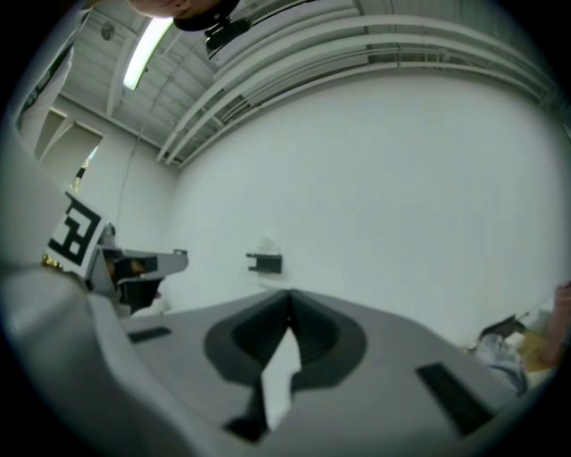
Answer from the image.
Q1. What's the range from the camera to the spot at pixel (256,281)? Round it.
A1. around 28 inches

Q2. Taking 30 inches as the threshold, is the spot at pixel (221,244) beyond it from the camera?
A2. yes

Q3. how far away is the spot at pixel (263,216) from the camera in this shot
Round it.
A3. around 32 inches

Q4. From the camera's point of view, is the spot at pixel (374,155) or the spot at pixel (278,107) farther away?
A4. the spot at pixel (278,107)

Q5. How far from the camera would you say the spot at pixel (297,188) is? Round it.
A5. around 29 inches

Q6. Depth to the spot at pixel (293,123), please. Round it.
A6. around 36 inches

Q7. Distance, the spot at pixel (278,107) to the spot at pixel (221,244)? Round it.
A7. around 54 inches

